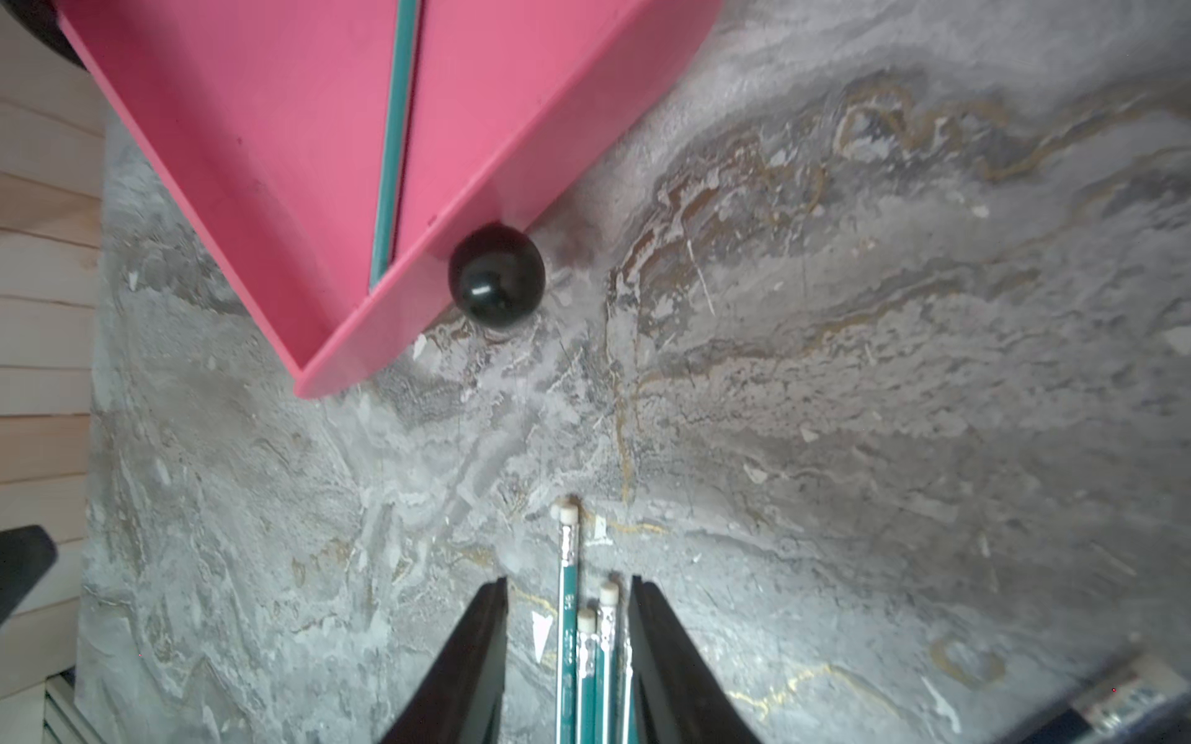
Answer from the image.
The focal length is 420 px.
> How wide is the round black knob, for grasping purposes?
2.9 centimeters.
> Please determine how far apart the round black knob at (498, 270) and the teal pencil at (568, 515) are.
9.2 centimeters.
